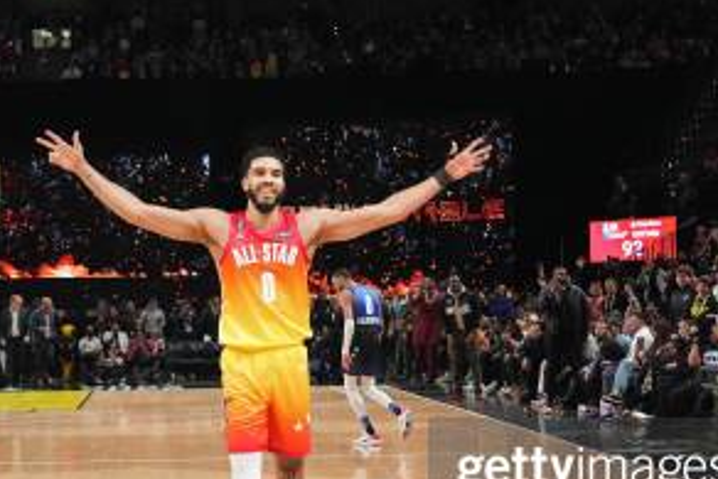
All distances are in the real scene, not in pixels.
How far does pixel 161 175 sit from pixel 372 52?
5962 mm

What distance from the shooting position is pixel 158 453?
47.4 feet

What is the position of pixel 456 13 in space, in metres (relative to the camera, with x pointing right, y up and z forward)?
(2.42, 5.65, 37.29)

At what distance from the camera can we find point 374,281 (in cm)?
3515

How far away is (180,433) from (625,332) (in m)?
5.38

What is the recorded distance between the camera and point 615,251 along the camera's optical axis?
30257 millimetres

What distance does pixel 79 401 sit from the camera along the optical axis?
76.0 feet

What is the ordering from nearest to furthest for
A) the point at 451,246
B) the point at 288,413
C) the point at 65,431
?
the point at 288,413 → the point at 65,431 → the point at 451,246

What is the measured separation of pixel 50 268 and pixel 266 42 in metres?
7.60

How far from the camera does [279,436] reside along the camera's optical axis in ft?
20.6

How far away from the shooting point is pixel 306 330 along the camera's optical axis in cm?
634

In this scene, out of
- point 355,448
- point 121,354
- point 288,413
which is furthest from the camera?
point 121,354

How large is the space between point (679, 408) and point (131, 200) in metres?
9.62

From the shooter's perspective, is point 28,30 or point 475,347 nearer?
point 475,347

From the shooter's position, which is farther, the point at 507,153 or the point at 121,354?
the point at 507,153

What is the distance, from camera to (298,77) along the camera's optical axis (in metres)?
34.4

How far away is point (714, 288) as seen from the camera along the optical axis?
18369 millimetres

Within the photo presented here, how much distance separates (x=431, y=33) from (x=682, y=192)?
8737 mm

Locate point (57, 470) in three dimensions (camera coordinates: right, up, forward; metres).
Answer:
(-2.68, -2.06, 12.88)

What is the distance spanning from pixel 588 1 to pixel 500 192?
5.71 metres

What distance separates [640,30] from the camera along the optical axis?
35.4 metres

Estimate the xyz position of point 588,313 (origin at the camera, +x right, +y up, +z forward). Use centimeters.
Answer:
(305, -98, 1959)

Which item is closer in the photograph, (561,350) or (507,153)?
(561,350)
